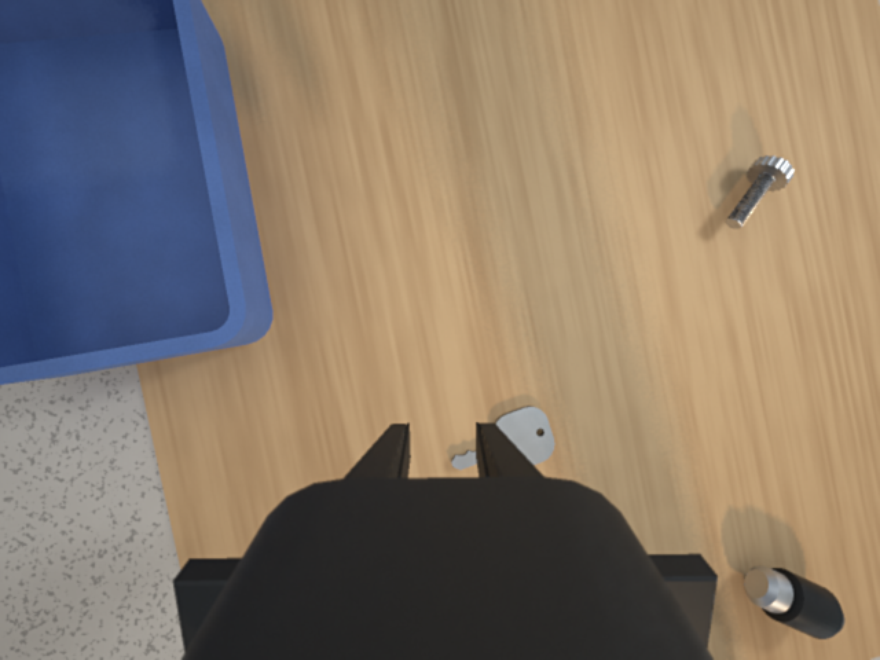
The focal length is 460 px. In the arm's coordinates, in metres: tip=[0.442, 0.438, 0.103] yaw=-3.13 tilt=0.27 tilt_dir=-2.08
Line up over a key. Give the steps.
Key: at (521, 433)
Where the gripper would land: (420, 402)
Error right in the picture ≈ 0.048 m
Error up in the picture ≈ -0.017 m
Picture right, in the arm's axes = (cos(yaw), sin(yaw)) = (cos(-3.13), sin(-3.13)) = (-1.000, -0.012)
Picture up, in the arm's axes = (-sin(yaw), cos(yaw)) = (0.012, -1.000)
Move = error right × picture right + error up × picture up = 0.048 × (-1.000, -0.012) + (-0.017) × (0.012, -1.000) = (-0.048, 0.016) m
Goal = tip + move = (0.442, 0.438) + (-0.048, 0.016) = (0.394, 0.454) m
Length of the move = √((-0.048)² + 0.016²) = 0.051 m
Lined up already (within 0.02 m)? 0.051 ≥ 0.02, so no
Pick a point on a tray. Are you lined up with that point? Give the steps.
Tray: at (121, 190)
Where the gripper would land: (420, 402)
Error right in the picture ≈ -0.128 m
Error up in the picture ≈ 0.096 m
Picture right, in the arm's axes = (cos(yaw), sin(yaw)) = (cos(-3.13), sin(-3.13)) = (-1.000, -0.012)
Picture up, in the arm's axes = (-sin(yaw), cos(yaw)) = (0.012, -1.000)
Move = error right × picture right + error up × picture up = -0.128 × (-1.000, -0.012) + 0.096 × (0.012, -1.000) = (0.129, -0.094) m
Goal = tip + move = (0.442, 0.438) + (0.129, -0.094) = (0.571, 0.344) m
Length of the move = √(0.129² + (-0.094)²) = 0.160 m
Lined up (within 0.02 m)? 0.160 ≥ 0.02, so no
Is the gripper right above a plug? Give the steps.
Plug: at (795, 601)
Where the gripper would land: (420, 402)
Error right in the picture ≈ 0.176 m
Error up in the picture ≈ -0.098 m
Picture right, in the arm's axes = (cos(yaw), sin(yaw)) = (cos(-3.13), sin(-3.13)) = (-1.000, -0.012)
Picture up, in the arm's axes = (-sin(yaw), cos(yaw)) = (0.012, -1.000)
Move = error right × picture right + error up × picture up = 0.176 × (-1.000, -0.012) + (-0.098) × (0.012, -1.000) = (-0.177, 0.096) m
Goal = tip + move = (0.442, 0.438) + (-0.177, 0.096) = (0.265, 0.534) m
Length of the move = √((-0.177)² + 0.096²) = 0.201 m
Lined up (within 0.02 m)? 0.201 ≥ 0.02, so no
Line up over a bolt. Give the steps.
Bolt: at (761, 182)
Where the gripper would land: (420, 402)
Error right in the picture ≈ 0.170 m
Error up in the picture ≈ 0.105 m
Picture right, in the arm's axes = (cos(yaw), sin(yaw)) = (cos(-3.13), sin(-3.13)) = (-1.000, -0.012)
Picture up, in the arm's axes = (-sin(yaw), cos(yaw)) = (0.012, -1.000)
Move = error right × picture right + error up × picture up = 0.170 × (-1.000, -0.012) + 0.105 × (0.012, -1.000) = (-0.169, -0.107) m
Goal = tip + move = (0.442, 0.438) + (-0.169, -0.107) = (0.273, 0.331) m
Length of the move = √((-0.169)² + (-0.107)²) = 0.200 m
Lined up already (within 0.02 m)? 0.200 ≥ 0.02, so no
